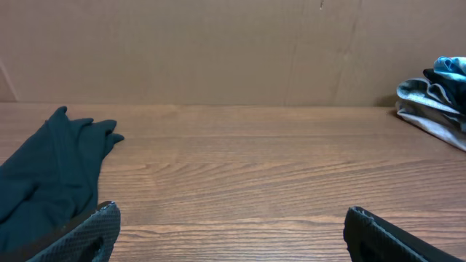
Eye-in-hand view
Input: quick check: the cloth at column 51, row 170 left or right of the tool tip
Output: Left
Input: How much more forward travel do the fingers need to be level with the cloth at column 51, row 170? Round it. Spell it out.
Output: Twenty-one centimetres
